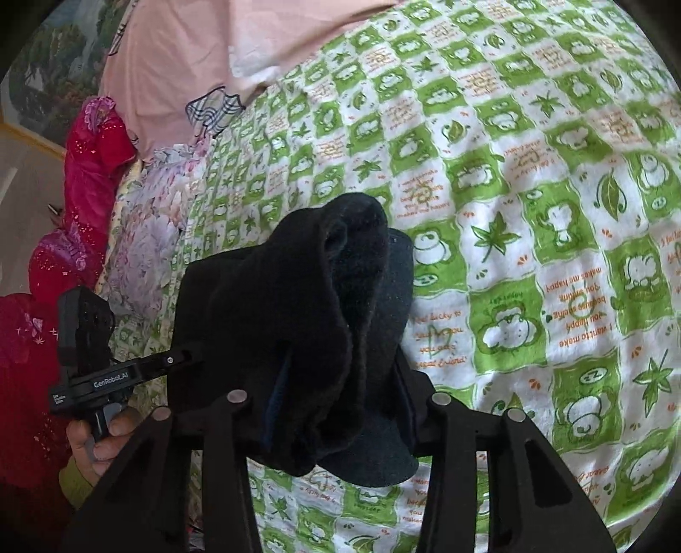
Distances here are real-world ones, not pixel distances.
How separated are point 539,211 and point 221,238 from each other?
0.353 m

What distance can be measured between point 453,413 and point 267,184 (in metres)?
0.302

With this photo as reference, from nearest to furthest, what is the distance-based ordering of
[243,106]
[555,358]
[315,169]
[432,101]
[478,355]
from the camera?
[555,358] < [478,355] < [432,101] < [315,169] < [243,106]

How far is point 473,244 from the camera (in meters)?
0.132

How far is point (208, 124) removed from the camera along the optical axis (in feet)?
1.430

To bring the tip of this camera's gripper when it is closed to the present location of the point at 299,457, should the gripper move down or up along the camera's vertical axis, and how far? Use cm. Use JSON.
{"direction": "down", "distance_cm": 3.4}

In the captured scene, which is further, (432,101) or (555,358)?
(432,101)

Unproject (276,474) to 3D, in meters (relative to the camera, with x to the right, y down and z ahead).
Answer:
(-0.048, 0.156, 0.163)

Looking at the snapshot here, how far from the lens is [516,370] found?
10.1cm

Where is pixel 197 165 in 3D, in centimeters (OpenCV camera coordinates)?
(-29.9, -24.6, 46.5)

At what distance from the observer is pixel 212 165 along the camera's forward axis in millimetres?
436

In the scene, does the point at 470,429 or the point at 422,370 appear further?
the point at 422,370

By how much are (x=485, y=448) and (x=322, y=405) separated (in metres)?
0.060

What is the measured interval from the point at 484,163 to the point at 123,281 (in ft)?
2.183

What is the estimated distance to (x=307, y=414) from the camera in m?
0.088

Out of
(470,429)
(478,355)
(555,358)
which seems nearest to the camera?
(470,429)

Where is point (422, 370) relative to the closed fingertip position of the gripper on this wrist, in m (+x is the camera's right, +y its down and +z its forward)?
(0.045, 0.013, 0.003)

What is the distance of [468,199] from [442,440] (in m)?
0.135

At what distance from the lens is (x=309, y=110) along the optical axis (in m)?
0.270

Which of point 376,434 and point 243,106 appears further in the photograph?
point 243,106

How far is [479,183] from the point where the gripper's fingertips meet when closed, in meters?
0.132

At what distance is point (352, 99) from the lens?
23.3 centimetres

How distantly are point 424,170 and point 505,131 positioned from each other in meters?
0.072

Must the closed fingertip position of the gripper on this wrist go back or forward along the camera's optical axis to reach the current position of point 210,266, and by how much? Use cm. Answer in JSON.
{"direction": "forward", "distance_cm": 9.9}

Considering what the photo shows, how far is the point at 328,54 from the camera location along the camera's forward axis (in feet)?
0.834

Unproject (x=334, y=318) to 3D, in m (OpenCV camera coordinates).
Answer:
(-0.001, 0.014, 0.092)

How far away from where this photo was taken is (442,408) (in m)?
0.070
